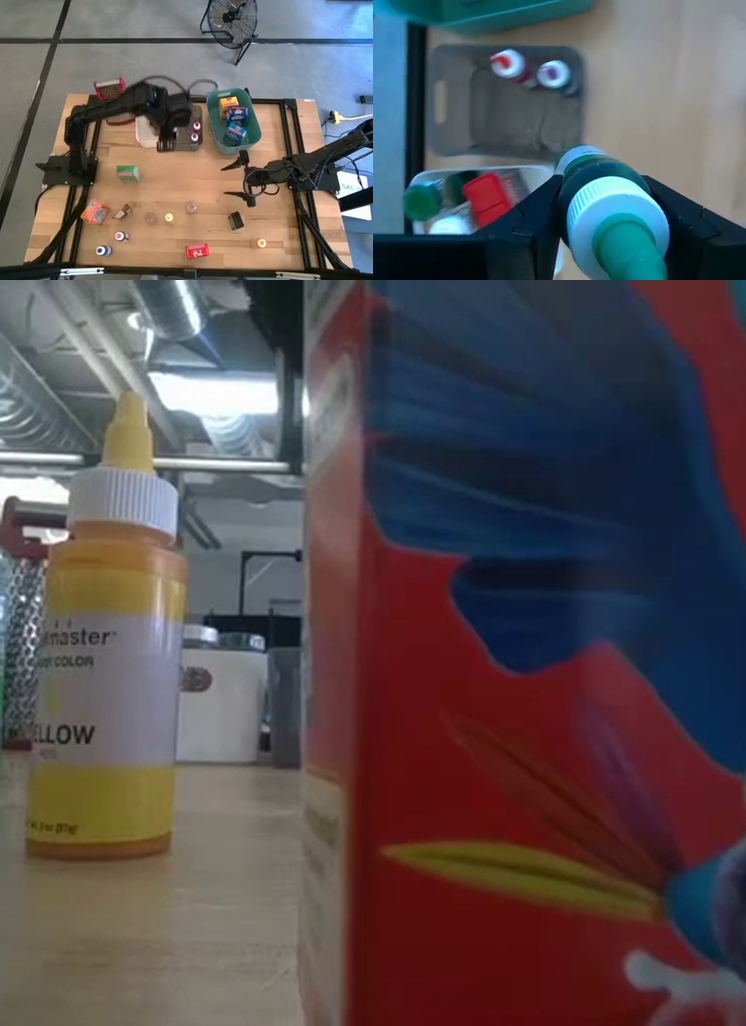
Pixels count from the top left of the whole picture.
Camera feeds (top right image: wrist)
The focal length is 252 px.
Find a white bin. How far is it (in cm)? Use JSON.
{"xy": [481, 197], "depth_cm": 30.4}
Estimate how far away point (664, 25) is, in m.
0.35
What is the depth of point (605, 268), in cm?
6.1
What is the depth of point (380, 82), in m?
0.41
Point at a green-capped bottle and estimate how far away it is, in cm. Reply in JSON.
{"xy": [609, 218], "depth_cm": 6.7}
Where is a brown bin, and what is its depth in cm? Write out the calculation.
Position in the image: (508, 101)
Edges: (426, 101), (584, 104)
Span in the image = sqrt((584 - 426)**2 + (104 - 101)**2) = 158 px
Real span ~ 25.1 cm
Distance from the camera = focal length * real span / span in the image = 252 * 25.1 / 158 = 40.0 cm
